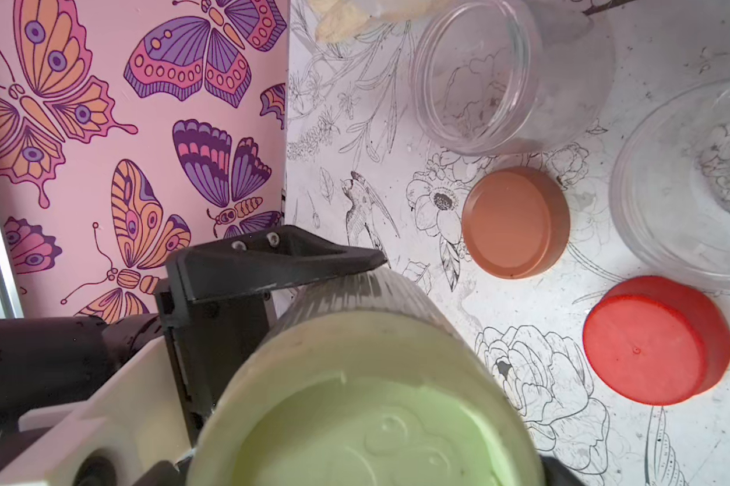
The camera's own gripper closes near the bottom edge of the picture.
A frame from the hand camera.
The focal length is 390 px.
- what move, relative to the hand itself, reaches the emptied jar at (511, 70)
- right: 78 mm, up: 80 mm and forward: 155 mm
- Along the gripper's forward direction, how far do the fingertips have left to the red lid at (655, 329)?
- 126 mm
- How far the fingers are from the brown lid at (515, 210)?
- 255 mm
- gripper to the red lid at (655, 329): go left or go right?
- right
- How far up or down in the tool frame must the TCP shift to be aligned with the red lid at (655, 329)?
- down: 47 mm
